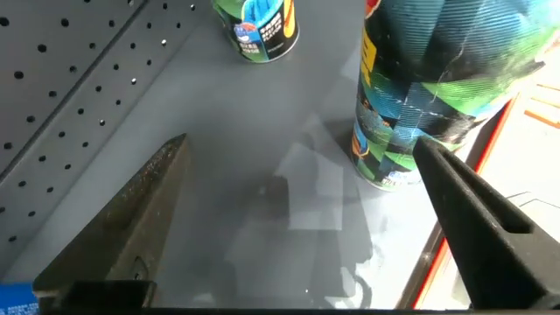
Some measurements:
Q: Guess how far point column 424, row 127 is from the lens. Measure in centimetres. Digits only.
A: 11.5
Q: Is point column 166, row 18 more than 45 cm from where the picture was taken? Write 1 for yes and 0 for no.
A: 0
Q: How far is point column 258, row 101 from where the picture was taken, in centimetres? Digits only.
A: 25.2
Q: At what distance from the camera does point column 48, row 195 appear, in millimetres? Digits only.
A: 246
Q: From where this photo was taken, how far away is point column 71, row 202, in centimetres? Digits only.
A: 25.6
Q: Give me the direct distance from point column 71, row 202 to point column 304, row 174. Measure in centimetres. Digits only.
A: 21.2
